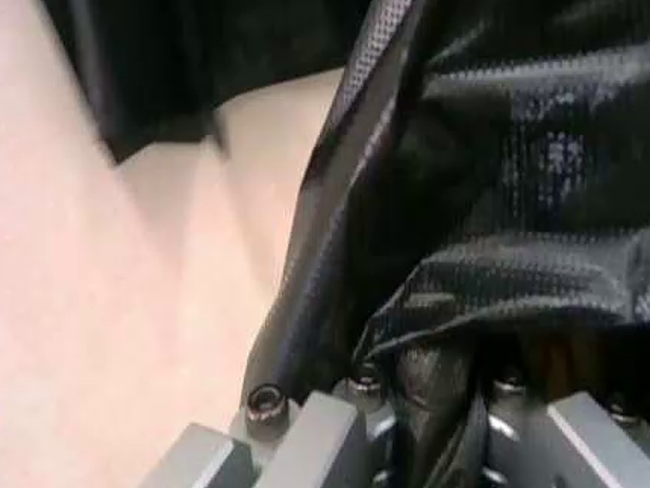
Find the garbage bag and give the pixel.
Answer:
[565,165]

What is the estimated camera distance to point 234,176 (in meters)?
0.372

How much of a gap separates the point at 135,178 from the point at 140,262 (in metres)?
0.045

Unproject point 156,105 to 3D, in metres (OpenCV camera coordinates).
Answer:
(-0.107, -0.067, 0.326)

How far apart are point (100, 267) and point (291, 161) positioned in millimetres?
147

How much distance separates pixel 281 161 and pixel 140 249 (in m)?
0.112

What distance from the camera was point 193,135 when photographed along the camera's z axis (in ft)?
1.158

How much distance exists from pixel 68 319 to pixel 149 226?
6.8cm

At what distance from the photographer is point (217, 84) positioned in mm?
349

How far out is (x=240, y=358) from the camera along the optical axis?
0.398m

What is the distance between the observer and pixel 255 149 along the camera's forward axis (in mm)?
376

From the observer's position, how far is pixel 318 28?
36.9 centimetres

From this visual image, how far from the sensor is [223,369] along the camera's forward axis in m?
0.393

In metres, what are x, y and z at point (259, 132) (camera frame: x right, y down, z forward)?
(-0.048, -0.063, 0.376)

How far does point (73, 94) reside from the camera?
1.046ft
